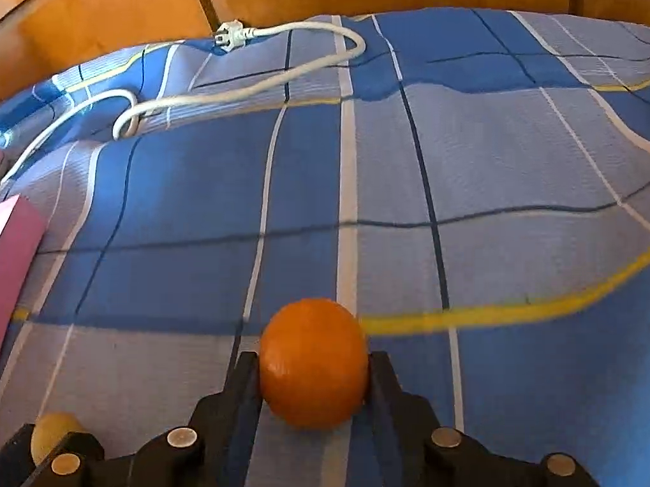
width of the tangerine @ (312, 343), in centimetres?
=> 3.0 centimetres
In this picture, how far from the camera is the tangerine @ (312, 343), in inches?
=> 4.1 inches
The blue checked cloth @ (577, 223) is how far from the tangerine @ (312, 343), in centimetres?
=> 12.9 centimetres
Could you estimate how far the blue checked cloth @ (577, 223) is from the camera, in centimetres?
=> 14.4 centimetres
